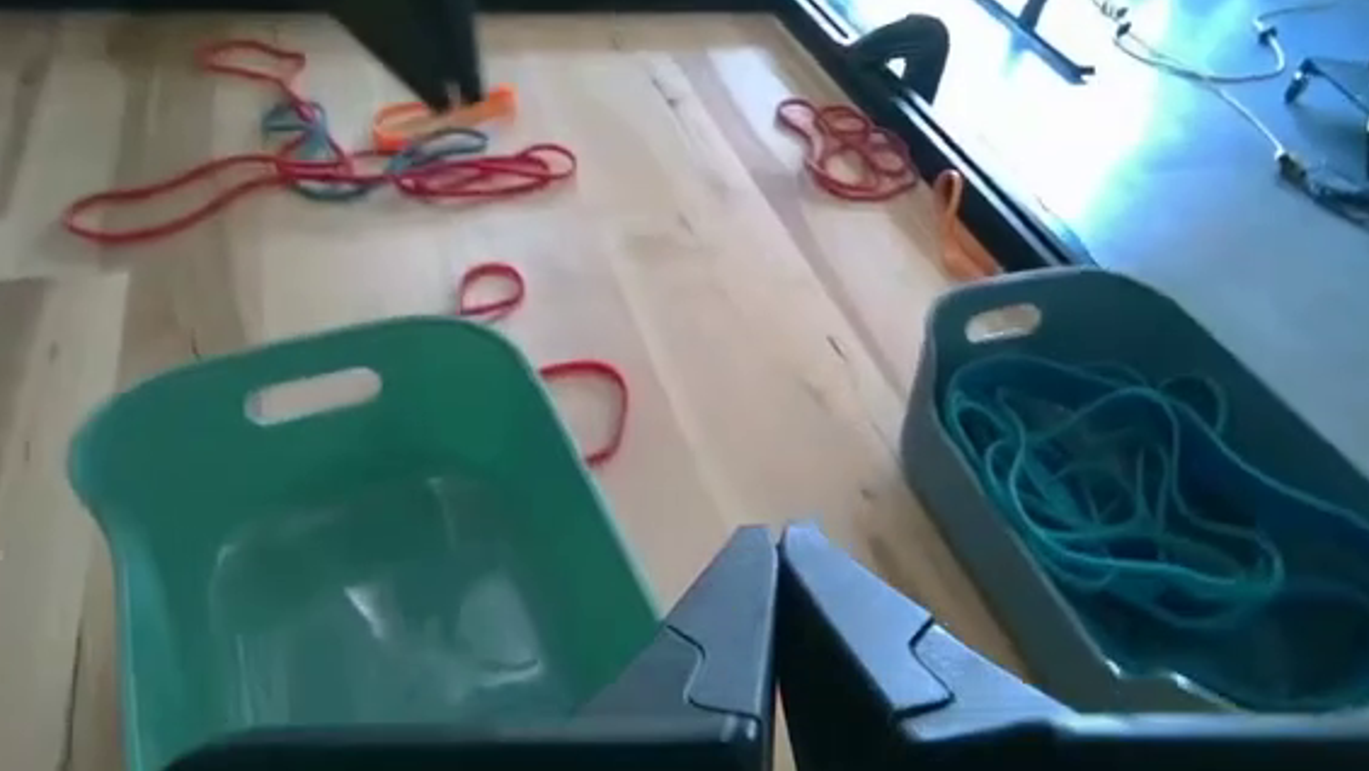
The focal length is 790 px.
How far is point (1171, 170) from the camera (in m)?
2.403
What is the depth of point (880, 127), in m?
0.441
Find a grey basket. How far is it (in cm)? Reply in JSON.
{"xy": [1110, 323], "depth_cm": 28.2}
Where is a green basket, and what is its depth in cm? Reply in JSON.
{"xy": [379, 575], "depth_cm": 22.1}
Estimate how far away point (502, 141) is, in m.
0.382
